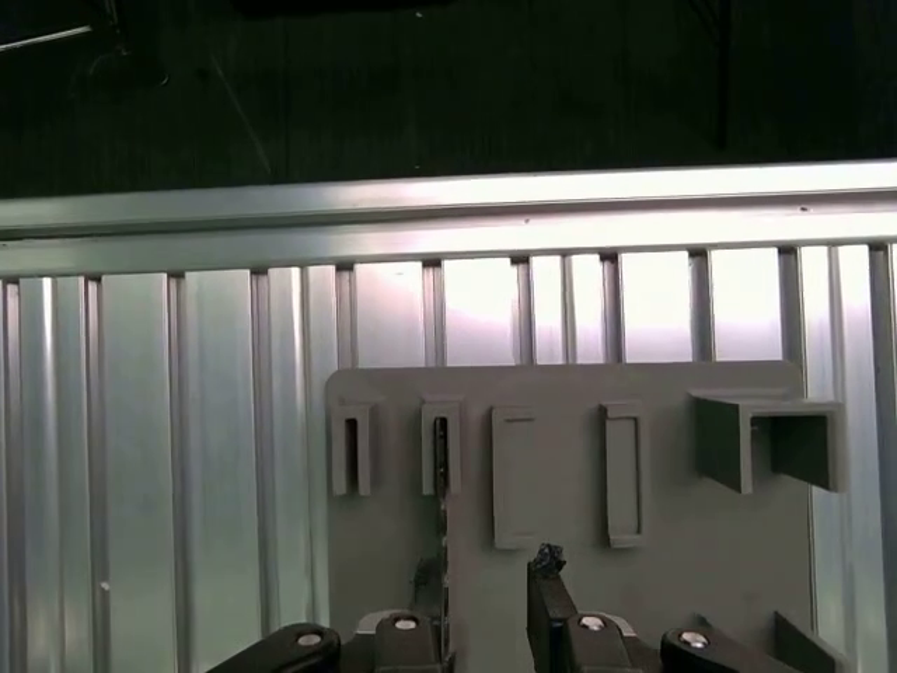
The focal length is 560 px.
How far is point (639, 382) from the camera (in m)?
0.24
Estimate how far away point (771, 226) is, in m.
0.25
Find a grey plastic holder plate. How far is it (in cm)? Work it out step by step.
Pixel: (580, 456)
Edges: (329, 522), (808, 513)
Size in the image = √((808 − 329)² + (522 − 513)²) = 479 px
True size ≈ 20.9 cm
Depth = focal length × true size / size in the image = 560 × 20.9 / 479 = 24.4 cm
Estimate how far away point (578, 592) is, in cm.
23.9
